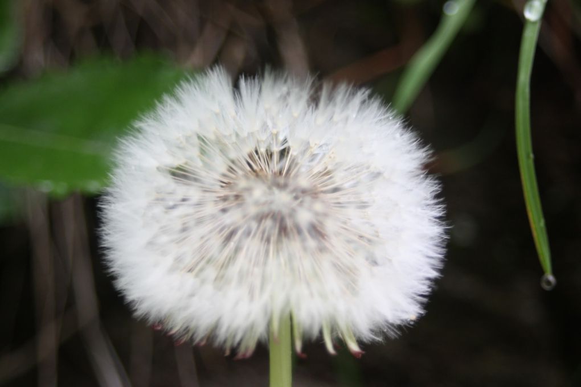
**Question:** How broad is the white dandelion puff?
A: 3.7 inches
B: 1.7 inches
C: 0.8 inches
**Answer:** B

